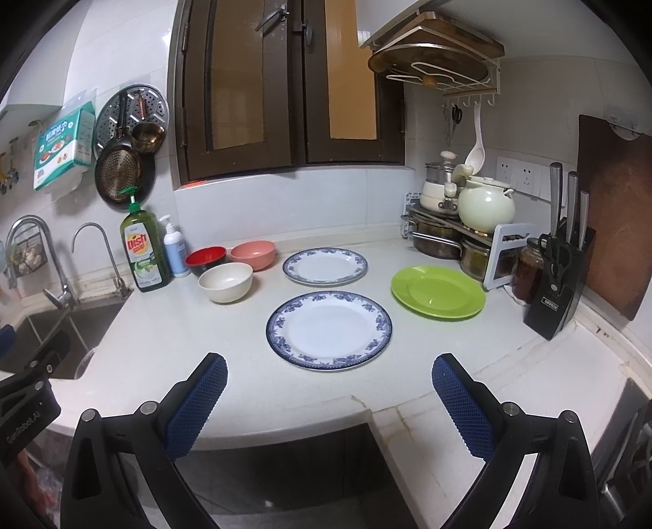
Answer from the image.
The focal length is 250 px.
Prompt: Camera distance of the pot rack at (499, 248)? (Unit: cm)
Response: 42.1 cm

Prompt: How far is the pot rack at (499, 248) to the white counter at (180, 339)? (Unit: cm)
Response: 63.0 cm

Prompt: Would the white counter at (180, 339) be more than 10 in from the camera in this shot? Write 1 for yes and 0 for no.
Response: 1

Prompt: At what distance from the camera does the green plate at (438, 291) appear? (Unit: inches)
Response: 19.2 in

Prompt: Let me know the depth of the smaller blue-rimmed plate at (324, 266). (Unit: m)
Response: 0.611 m

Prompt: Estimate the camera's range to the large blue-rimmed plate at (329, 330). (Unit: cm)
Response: 40.0 cm

